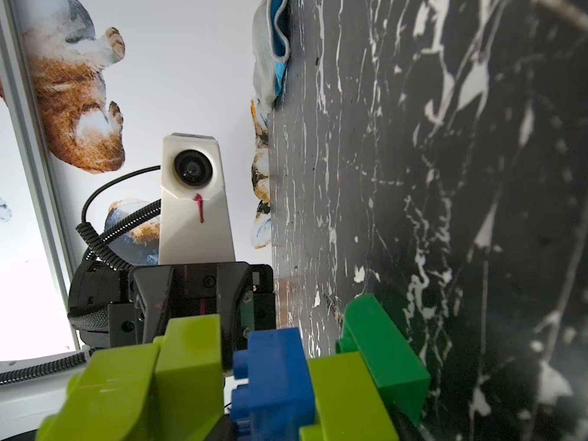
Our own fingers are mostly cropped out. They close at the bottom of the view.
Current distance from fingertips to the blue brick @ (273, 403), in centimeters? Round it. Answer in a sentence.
The straight-line distance between the gripper tips and the blue brick @ (273, 403) is 3 centimeters.

